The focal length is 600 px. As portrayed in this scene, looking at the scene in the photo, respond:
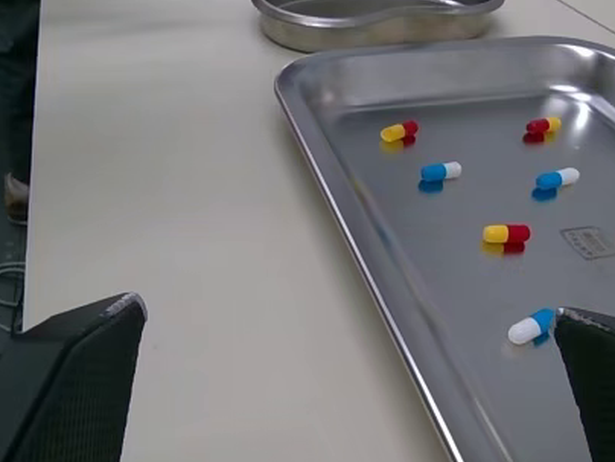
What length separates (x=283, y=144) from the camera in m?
0.30

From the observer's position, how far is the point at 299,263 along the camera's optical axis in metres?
0.23

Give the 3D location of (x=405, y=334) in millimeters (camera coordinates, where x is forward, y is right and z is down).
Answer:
(175, 29, 31)

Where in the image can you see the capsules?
(504, 234)

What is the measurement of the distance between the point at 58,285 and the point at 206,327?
61mm

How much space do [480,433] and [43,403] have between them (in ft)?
0.39

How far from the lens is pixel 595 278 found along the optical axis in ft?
0.76

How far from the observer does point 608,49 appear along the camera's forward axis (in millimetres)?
352

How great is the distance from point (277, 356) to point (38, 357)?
13.3cm

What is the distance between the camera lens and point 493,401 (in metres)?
0.18

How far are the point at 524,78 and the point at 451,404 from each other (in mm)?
257

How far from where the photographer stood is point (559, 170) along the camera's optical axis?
29.2 centimetres

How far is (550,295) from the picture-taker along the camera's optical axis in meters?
0.22

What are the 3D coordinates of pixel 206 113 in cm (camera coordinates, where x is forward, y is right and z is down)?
(32.7, -5.5, -6.3)

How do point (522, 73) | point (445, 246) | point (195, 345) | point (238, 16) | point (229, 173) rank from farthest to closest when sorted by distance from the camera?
point (238, 16), point (522, 73), point (229, 173), point (445, 246), point (195, 345)

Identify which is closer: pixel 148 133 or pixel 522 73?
pixel 148 133

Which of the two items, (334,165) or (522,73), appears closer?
(334,165)

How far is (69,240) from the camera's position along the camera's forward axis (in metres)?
0.24
